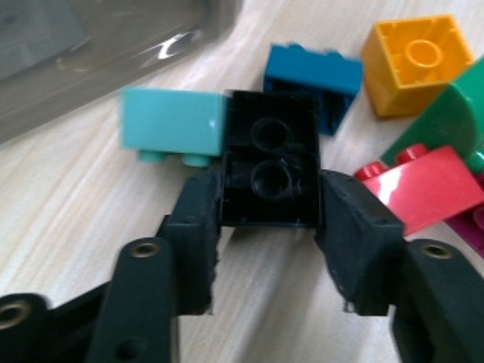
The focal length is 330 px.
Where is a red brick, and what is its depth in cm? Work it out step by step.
Position in the image: (425, 188)
Edge pixels: (406, 150), (436, 221)
Size in the image = √((436 − 406)² + (221 − 150)²) = 77 px
True size ≈ 2.3 cm
Distance from the camera = focal length × true size ÷ size in the image = 330 × 2.3 ÷ 77 = 9.9 cm
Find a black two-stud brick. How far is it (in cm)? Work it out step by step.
Position in the image: (269, 152)
Edge pixels: (269, 224), (273, 95)
Size in the image = √((273 − 269)² + (224 − 95)²) = 129 px
True size ≈ 3.8 cm
Distance from the camera = focal length × true size ÷ size in the image = 330 × 3.8 ÷ 129 = 9.7 cm
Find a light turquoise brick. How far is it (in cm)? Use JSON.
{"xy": [171, 123], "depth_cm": 10.3}
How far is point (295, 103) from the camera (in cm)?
9.8
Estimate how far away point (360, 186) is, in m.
0.085
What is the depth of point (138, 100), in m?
0.103
